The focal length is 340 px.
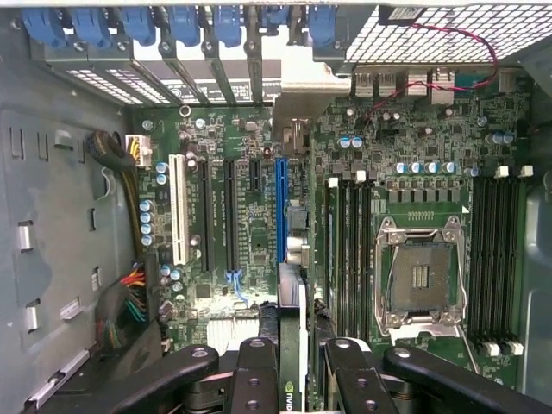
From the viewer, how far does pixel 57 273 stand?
7.03 inches

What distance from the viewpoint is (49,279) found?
0.564 ft

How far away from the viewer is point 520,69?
0.796ft

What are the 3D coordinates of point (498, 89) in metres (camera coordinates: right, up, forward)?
(0.175, 0.096, 0.264)

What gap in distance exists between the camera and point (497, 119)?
276 mm

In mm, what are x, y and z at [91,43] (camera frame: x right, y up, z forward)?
(-82, 75, 151)

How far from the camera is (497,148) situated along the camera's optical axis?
0.277 m

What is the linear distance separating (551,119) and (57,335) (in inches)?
14.16

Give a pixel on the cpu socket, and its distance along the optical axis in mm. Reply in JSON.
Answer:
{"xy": [420, 277], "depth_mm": 285}

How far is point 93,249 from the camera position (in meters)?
0.216

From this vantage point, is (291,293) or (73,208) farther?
(73,208)

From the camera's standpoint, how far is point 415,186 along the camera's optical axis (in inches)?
10.92

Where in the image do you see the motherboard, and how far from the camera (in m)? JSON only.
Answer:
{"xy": [249, 242], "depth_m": 0.278}

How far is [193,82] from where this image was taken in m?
0.205

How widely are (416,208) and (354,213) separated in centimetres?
5.2

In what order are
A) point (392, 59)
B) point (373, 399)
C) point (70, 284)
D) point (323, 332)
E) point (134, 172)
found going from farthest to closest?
point (134, 172), point (392, 59), point (70, 284), point (323, 332), point (373, 399)

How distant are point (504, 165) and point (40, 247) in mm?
326

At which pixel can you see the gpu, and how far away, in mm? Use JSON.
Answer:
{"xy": [300, 298], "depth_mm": 136}

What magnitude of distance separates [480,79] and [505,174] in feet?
0.252

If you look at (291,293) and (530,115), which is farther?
(530,115)

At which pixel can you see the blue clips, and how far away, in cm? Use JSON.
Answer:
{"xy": [184, 24], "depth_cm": 14.6}
